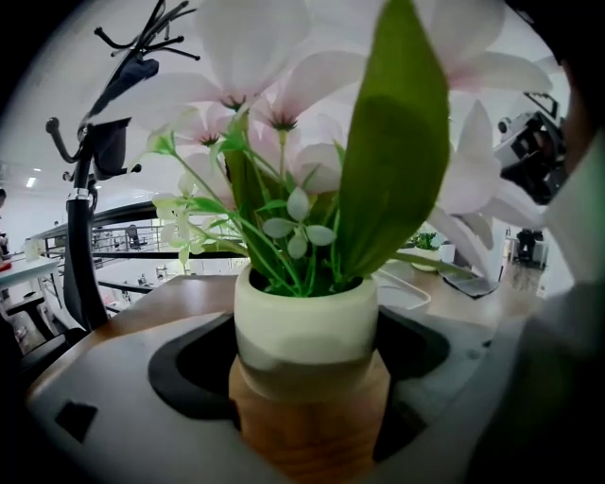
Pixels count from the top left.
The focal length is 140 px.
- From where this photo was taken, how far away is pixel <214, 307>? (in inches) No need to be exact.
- 9 inches.
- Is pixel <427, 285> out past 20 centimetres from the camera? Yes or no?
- Yes
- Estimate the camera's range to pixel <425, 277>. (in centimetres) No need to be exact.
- Looks like 35 centimetres.
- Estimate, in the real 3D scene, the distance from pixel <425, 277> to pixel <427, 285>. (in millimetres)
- Best guess: 68 millimetres.
